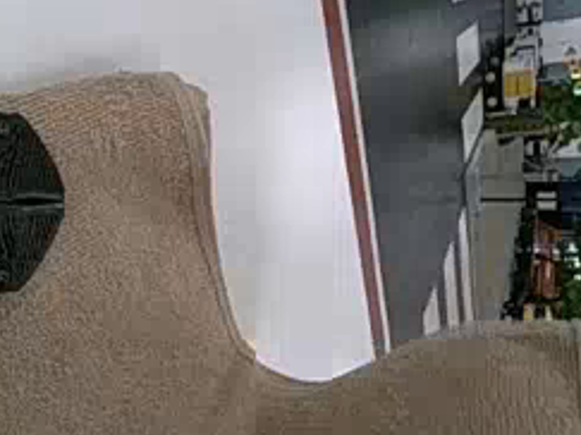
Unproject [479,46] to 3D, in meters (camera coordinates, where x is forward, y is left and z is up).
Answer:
(6.236, -2.163, 1.989)

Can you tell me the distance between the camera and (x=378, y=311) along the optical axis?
3.199 metres

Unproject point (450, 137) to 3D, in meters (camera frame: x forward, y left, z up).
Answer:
(4.886, -1.431, 0.732)

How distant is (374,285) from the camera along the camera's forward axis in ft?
10.240

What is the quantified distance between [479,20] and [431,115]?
8.806 ft

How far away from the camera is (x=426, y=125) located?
4.136m

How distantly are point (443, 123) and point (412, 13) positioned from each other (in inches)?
45.68

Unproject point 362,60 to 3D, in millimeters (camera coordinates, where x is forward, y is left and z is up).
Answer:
(2895, -385, 864)

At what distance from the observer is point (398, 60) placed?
346.3 centimetres

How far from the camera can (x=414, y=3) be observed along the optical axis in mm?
3847

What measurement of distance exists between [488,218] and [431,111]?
9.883ft

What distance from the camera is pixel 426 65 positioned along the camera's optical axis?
411.8 cm

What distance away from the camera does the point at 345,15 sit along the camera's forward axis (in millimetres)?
2670

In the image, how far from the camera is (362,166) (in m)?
2.903

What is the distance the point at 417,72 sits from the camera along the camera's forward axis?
3.893 meters
